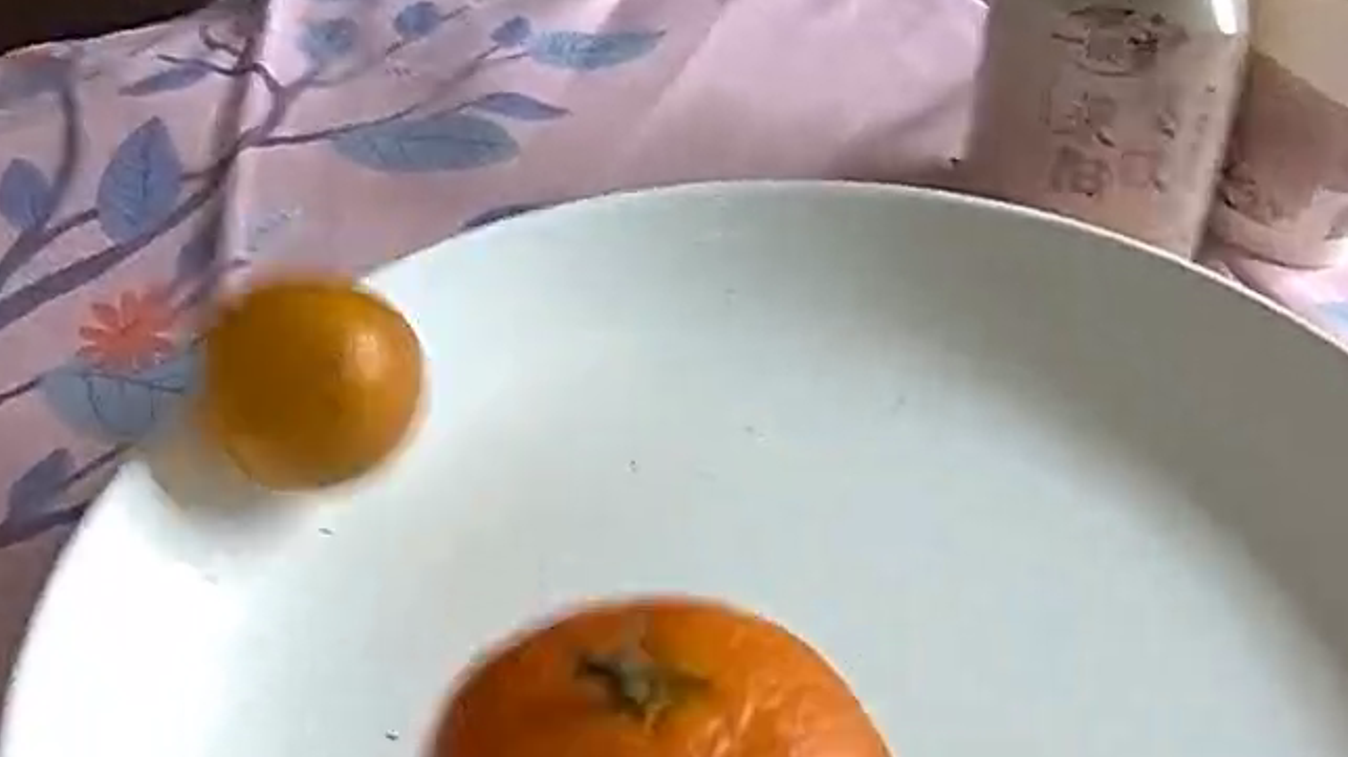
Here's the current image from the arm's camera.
<question>If you cut the photo in half but wanted to keep the part of the white plate @ [1137, 563], which half would you keep, right or left?</question>
<answer>Right</answer>
<question>To push the smaller orange fruit @ [311, 374] off the farther of the photo's left and right edges, which side of it do I poke, left or right?</question>
<answer>Left</answer>
